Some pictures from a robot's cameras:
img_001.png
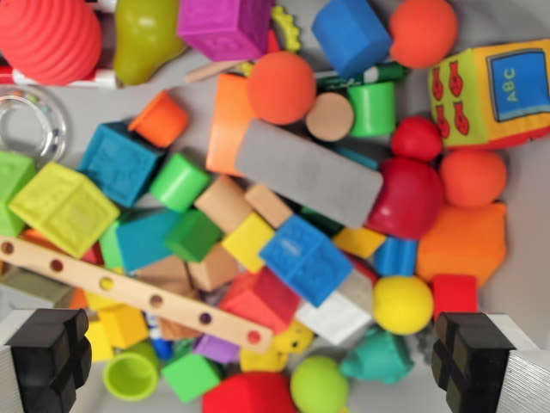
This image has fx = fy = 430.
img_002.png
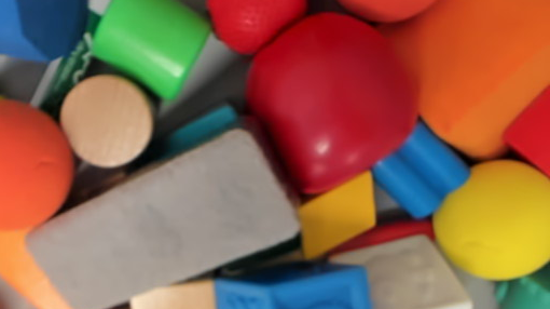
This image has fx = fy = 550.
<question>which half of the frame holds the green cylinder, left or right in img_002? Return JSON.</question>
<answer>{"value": "left"}</answer>
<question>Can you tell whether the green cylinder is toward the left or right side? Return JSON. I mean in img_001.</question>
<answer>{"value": "right"}</answer>
